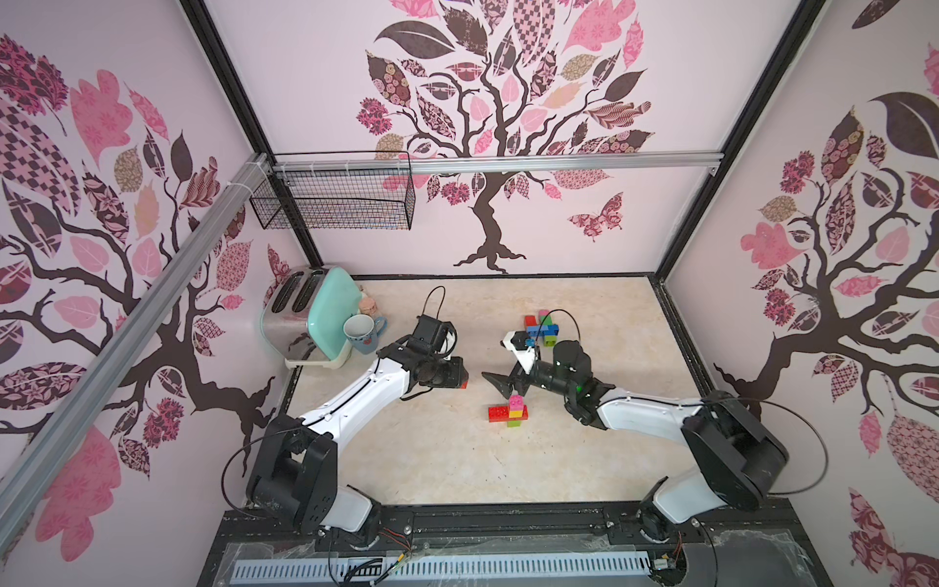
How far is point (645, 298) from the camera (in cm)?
118.2
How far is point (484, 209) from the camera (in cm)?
108.7
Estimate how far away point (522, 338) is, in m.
0.697
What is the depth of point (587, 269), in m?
1.259
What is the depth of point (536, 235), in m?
1.172
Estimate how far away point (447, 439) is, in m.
0.882
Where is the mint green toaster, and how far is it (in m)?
(323, 298), 0.927 m
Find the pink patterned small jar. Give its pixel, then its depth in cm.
(368, 305), 101.5 cm
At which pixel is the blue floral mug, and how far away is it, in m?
(361, 328), 1.005 m
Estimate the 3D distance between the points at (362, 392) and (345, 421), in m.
0.055
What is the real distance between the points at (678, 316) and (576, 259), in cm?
38.5
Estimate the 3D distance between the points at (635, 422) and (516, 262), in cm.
74.9
